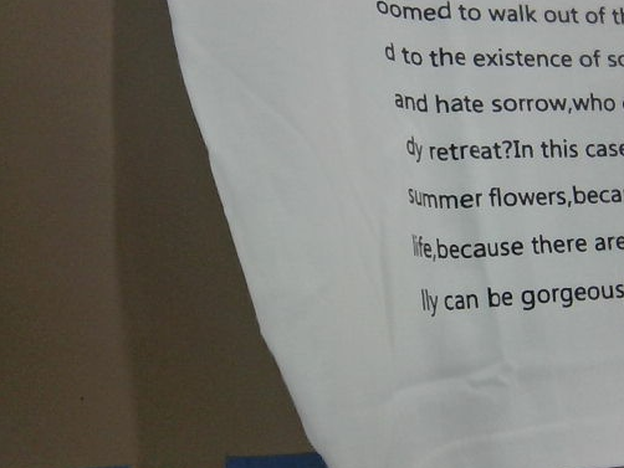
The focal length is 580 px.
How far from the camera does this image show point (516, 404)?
0.249m

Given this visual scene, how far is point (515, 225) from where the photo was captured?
258mm

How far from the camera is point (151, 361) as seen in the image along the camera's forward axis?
234mm

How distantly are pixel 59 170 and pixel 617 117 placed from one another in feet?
0.828

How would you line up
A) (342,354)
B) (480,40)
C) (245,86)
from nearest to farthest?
(342,354)
(245,86)
(480,40)

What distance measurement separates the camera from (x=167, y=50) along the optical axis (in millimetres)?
251

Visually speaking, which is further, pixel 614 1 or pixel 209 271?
pixel 614 1

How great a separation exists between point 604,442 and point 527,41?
0.185 m

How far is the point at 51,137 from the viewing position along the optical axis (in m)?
0.239

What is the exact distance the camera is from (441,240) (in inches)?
9.94

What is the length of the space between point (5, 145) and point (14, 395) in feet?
0.327

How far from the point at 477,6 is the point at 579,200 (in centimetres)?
10.2

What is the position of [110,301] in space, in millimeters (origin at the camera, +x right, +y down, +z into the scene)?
(-82, 27, 235)

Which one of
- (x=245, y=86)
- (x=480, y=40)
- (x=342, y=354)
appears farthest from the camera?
(x=480, y=40)

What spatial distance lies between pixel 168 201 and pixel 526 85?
0.171 m

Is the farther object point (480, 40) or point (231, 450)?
point (480, 40)

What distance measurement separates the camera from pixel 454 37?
266 millimetres

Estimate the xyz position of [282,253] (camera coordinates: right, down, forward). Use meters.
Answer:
(-0.011, 0.008, 0.220)

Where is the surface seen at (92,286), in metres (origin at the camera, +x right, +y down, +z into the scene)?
(-0.089, 0.021, 0.235)

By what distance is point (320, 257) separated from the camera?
0.737ft

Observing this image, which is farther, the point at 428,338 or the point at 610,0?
the point at 610,0

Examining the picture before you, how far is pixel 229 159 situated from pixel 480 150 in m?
0.114

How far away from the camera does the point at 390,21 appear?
10.34 inches
